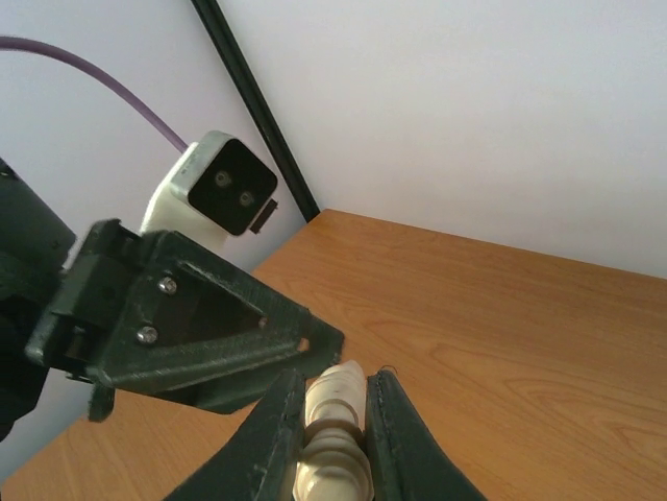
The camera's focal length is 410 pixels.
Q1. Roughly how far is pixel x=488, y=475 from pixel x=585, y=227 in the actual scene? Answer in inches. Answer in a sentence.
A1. Measured point to point, pixel x=488, y=475 and pixel x=585, y=227 are 12.0 inches apart.

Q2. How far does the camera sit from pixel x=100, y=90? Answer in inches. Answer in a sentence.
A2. As far as I can tell, pixel x=100, y=90 is 24.2 inches from the camera.

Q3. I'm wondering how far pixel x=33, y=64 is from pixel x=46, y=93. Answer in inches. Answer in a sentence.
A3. The distance from pixel x=46, y=93 to pixel x=33, y=64 is 1.5 inches.

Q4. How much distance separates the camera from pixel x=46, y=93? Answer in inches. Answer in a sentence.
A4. Pixel x=46, y=93 is at a depth of 22.6 inches.

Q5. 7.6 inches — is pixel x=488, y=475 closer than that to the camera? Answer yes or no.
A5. no

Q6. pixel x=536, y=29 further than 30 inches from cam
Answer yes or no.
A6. no

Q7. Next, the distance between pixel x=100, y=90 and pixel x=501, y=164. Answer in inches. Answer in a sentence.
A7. A string stretched from pixel x=100, y=90 to pixel x=501, y=164 would measure 23.2 inches.

